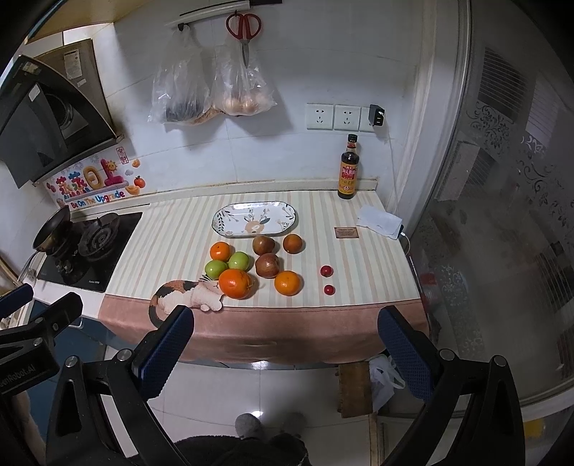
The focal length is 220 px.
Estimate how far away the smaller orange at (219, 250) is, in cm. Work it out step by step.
Physical size ≈ 6.4 cm
Edge pixels: (209, 249), (231, 253)
Size in the image = √((231 - 209)² + (253 - 249)²) = 22 px
Distance = focal length · physical size / size in the image = 220 · 6.4 / 22 = 64.0 cm
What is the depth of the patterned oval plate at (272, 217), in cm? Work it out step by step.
Physical size ≈ 27.4 cm
Edge pixels: (212, 221), (295, 216)
Size in the image = √((295 - 212)² + (221 - 216)²) = 83 px
Distance = focal length · physical size / size in the image = 220 · 27.4 / 83 = 72.6 cm
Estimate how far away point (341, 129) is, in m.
0.65
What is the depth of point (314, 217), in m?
0.73
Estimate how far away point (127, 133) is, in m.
0.59
